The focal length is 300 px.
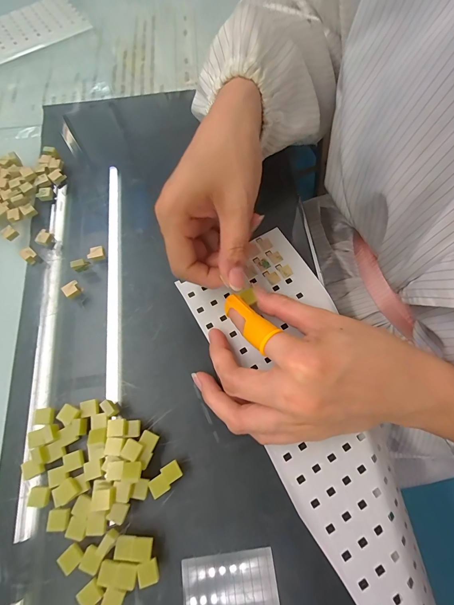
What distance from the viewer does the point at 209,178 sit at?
0.595 feet

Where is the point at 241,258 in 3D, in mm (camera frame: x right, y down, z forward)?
(9, -29, 195)

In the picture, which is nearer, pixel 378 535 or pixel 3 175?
pixel 378 535

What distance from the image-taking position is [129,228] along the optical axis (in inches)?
41.70

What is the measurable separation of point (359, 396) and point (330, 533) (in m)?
0.08

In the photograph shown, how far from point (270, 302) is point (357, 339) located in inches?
2.43

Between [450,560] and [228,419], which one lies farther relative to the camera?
[450,560]

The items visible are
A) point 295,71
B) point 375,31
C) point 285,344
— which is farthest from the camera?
point 295,71

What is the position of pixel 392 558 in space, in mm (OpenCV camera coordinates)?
(94, 145, 169)

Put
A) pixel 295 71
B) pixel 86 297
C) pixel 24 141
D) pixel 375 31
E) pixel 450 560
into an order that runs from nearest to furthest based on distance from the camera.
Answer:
1. pixel 375 31
2. pixel 295 71
3. pixel 24 141
4. pixel 86 297
5. pixel 450 560

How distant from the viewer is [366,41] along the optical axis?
7.84 inches

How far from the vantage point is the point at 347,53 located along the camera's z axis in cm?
21.3

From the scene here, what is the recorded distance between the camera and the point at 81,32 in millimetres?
362

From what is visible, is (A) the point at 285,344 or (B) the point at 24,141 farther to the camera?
(B) the point at 24,141

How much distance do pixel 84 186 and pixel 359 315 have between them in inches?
44.81

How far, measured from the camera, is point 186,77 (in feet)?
1.10

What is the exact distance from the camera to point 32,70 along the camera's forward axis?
34.2 cm

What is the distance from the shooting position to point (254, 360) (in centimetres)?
21.5

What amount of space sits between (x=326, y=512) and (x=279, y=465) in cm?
3.6

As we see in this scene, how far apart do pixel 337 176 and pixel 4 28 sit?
17.11 inches

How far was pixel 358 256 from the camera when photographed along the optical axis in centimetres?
35.1

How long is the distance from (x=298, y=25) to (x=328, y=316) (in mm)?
220

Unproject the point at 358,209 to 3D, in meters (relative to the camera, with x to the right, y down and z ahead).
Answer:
(0.111, -0.079, 0.252)
